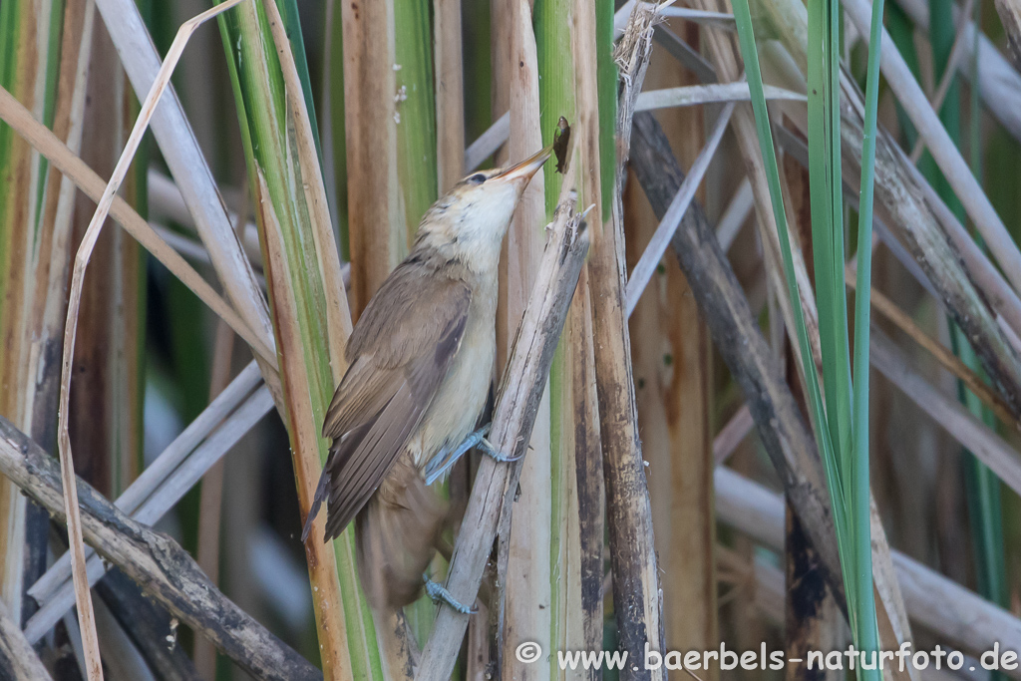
Comparing how far the small brown bird at pixel (x=417, y=383) and the pale bleached stem at pixel (x=162, y=501) are from the camera, the nearer is the small brown bird.
A gripper closing on the small brown bird at pixel (x=417, y=383) needs an opening of about 4.0 cm.
